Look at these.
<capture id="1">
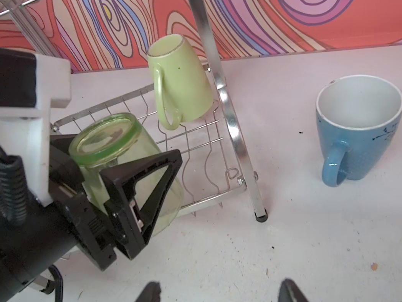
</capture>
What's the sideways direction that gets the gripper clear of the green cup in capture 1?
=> right
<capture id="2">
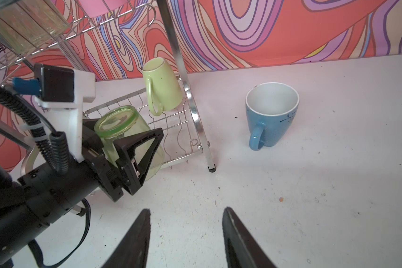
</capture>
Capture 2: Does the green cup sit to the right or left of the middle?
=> left
